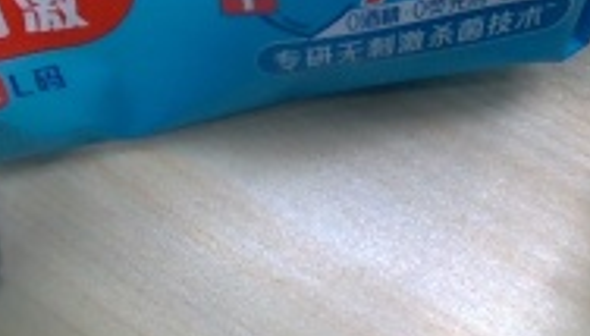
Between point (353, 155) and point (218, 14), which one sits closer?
point (218, 14)

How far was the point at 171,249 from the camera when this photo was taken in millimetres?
98

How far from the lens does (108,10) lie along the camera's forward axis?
0.080 meters

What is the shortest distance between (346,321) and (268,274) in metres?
0.012

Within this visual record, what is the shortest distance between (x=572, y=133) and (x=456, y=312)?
0.034 meters

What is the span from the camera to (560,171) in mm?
104

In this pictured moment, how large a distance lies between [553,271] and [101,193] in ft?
0.214

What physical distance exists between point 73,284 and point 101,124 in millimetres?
23

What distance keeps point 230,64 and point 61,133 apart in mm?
28

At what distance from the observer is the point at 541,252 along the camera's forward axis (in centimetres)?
9.9

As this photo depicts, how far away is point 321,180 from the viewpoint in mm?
102

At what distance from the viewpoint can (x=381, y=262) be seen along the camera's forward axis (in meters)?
0.098

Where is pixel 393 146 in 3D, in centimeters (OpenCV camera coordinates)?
(1.5, -0.3, 10.4)

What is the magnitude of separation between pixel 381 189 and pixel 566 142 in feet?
0.098

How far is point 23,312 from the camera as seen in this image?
0.307 ft

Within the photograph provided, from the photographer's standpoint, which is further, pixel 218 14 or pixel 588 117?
pixel 588 117

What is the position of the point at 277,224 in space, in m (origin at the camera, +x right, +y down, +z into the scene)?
(-0.003, 0.008, 0.099)

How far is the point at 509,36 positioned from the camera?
3.57 inches

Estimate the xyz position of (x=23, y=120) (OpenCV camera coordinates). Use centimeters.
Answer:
(-3.7, -0.6, 9.1)

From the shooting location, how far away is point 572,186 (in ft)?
0.338
